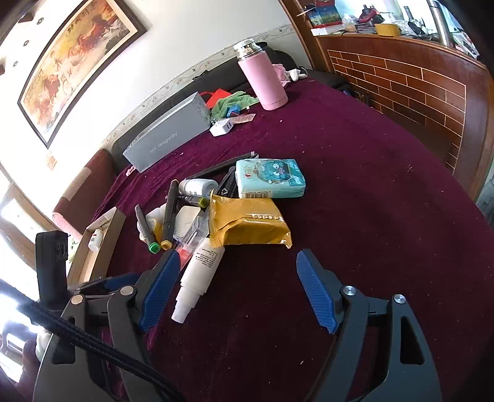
In the horizontal range covered by the teal tissue pack and the small white bottle seen at (94, 238), is the teal tissue pack at the right or left end? Answer: Right
Which of the teal tissue pack or the white spray bottle seen at (198, 275) would a wiper moving upward from the image's bottom border reach sooner? Answer: The white spray bottle
Cropping slivers off the image's upper edge, which object is lost sooner, the white spray bottle seen at (198, 275) or the teal tissue pack? Answer: The teal tissue pack
After a left-right flip of the picture, where would the small white bottle seen at (94, 238) sit relative to the teal tissue pack: left or right? Answer: Right
Dragging both straight at the camera, does the small white bottle seen at (94, 238) reach it before the teal tissue pack? Answer: No
